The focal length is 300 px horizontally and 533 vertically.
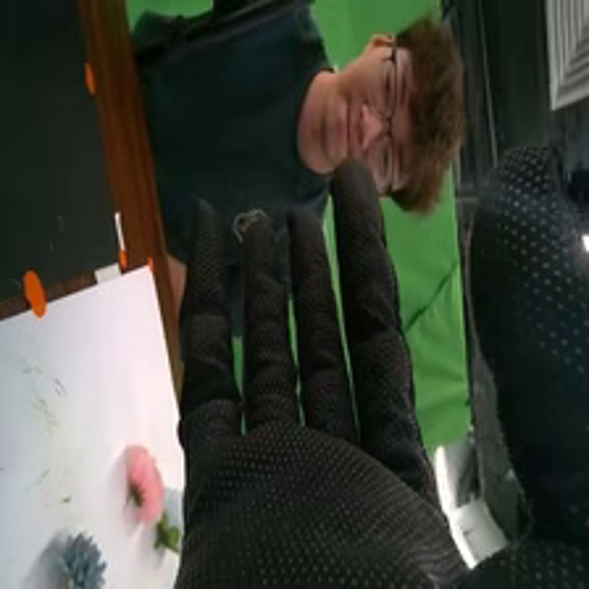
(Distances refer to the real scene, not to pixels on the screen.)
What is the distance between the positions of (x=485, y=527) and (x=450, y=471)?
546 millimetres

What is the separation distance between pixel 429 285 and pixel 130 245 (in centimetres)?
125.1

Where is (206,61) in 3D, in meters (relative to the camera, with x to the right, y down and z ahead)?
(-0.151, -0.216, 0.491)

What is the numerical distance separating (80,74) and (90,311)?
0.471 ft

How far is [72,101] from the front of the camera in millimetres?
283

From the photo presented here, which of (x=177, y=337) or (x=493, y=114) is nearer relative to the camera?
(x=177, y=337)

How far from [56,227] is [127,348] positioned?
0.328 feet

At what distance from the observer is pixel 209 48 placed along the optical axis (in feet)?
1.59

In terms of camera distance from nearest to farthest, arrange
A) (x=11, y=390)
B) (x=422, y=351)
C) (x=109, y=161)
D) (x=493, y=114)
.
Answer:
(x=11, y=390) → (x=109, y=161) → (x=422, y=351) → (x=493, y=114)

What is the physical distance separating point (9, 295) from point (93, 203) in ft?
0.36

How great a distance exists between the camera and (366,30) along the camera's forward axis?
1.37 metres

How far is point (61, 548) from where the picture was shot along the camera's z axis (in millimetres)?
208

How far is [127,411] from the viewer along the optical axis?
0.30 metres

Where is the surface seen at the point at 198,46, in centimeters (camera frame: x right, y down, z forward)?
(-15.8, -22.1, 47.1)

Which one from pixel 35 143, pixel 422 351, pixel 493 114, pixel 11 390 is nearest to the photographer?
pixel 11 390

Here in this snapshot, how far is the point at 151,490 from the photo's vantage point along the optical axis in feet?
0.94

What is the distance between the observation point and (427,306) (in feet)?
4.37

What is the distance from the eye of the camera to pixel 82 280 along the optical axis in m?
0.26

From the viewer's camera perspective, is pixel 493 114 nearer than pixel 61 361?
No

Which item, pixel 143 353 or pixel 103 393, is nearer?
pixel 103 393

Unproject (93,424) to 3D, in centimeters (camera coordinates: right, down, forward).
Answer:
(-17.5, 6.4, 25.3)

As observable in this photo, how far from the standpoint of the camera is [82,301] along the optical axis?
0.853 ft

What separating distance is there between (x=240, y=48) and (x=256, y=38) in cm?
2.8
